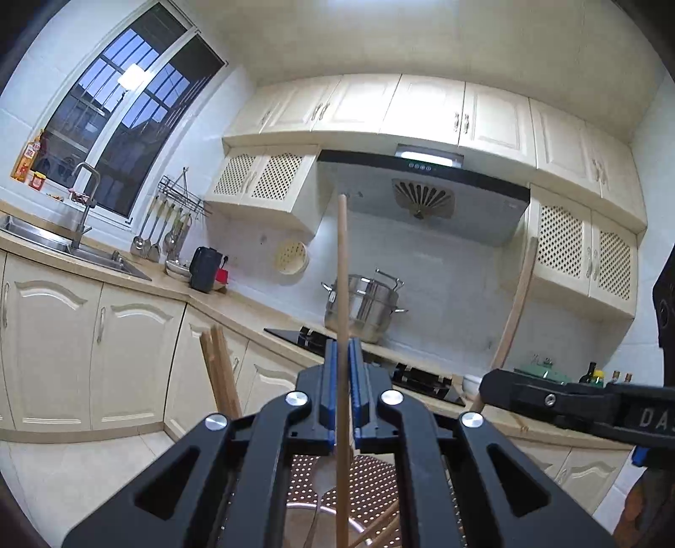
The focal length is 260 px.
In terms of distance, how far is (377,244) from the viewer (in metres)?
1.415

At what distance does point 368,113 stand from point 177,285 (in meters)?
1.282

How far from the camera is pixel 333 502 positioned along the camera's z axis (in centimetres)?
26.0

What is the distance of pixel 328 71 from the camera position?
4.192ft

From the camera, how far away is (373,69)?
3.821 ft

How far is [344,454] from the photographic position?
10.0 cm

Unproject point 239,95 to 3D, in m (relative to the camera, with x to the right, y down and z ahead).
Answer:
(-0.725, -1.354, 1.425)

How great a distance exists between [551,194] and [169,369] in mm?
1955

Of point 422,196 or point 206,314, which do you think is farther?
point 422,196

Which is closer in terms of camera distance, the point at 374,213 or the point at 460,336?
the point at 460,336

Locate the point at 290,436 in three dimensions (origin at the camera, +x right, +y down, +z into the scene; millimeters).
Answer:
(-15, 46, 66)

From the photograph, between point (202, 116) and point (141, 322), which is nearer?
point (141, 322)

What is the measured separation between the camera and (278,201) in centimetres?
129.3

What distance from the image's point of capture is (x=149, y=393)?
2.898ft

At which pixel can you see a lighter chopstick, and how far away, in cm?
(343, 287), 14.2 cm

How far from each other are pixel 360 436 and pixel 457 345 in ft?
4.164

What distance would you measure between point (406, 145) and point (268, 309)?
3.879 ft

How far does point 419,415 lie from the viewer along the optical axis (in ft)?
0.227
